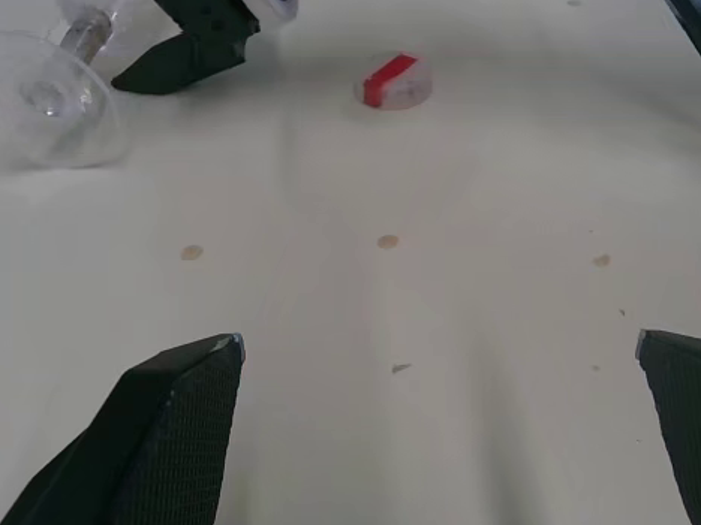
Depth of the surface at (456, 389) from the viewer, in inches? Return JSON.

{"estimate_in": 8.0}

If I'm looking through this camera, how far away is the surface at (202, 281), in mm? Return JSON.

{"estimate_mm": 252}

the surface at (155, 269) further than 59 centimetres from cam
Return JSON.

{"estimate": false}

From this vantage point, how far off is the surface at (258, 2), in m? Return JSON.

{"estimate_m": 0.284}

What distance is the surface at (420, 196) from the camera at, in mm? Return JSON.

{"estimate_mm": 277}

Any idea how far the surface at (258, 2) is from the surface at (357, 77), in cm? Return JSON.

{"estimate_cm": 8.1}

